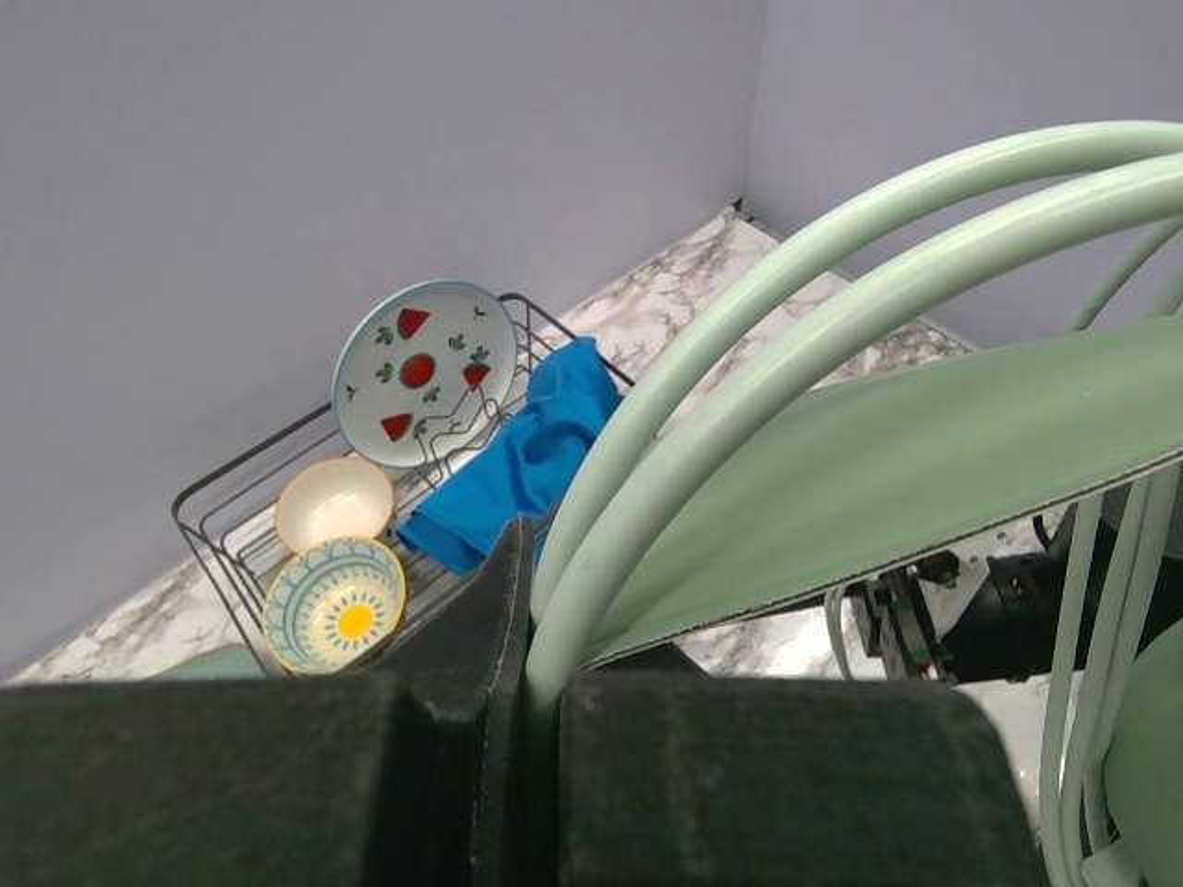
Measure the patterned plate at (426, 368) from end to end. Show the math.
Actual size ~ 20.3 cm
Opposite edges: (351, 445), (496, 300)
Size in pixels = sqrt((496 - 351)**2 + (445 - 300)**2) = 205 px
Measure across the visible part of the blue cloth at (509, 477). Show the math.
Actual size ~ 23.1 cm
Opposite edges: (440, 560), (603, 368)
Size in pixels = sqrt((603 - 440)**2 + (560 - 368)**2) = 252 px
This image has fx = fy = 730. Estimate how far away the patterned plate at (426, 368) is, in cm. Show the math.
Depth = focal length * actual size / size in pixels = 730 * 20.3 / 205 = 72.3 cm
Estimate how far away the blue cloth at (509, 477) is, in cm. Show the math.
Depth = focal length * actual size / size in pixels = 730 * 23.1 / 252 = 66.9 cm
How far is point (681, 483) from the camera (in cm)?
7.3
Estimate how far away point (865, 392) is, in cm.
9.8
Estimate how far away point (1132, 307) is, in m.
0.732
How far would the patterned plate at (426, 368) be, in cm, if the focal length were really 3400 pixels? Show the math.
Depth = focal length * actual size / size in pixels = 3400 * 20.3 / 205 = 336.7 cm
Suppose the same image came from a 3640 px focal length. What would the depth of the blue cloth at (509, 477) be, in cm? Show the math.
Depth = focal length * actual size / size in pixels = 3640 * 23.1 / 252 = 333.7 cm
